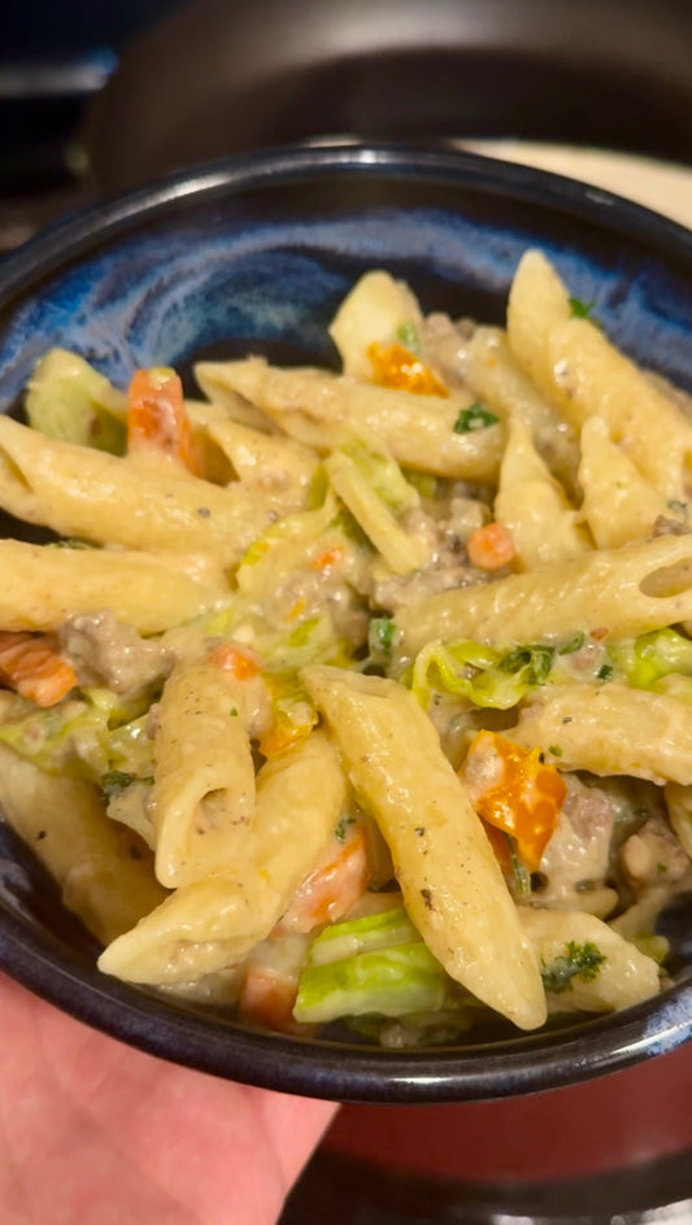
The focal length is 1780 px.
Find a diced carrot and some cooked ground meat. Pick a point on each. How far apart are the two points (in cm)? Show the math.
Diced carrot: pixel (514, 793), depth: about 22.7 cm
Cooked ground meat: pixel (113, 653), depth: about 23.7 cm
Difference in the image plane: about 5.5 cm
Depth difference = 23.7 - 22.7 = 1.0 cm
Straight-line distance = sqrt(difference in the image plane^2 + depth difference^2) = sqrt(5.5^2 + 1.0^2) = 5.6 cm
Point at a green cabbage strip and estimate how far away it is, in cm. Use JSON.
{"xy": [371, 972], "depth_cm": 21.6}
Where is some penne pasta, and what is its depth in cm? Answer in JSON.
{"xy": [432, 838], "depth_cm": 21.9}
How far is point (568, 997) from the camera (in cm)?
22.1
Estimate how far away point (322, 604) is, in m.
0.250
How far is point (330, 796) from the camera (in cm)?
22.7
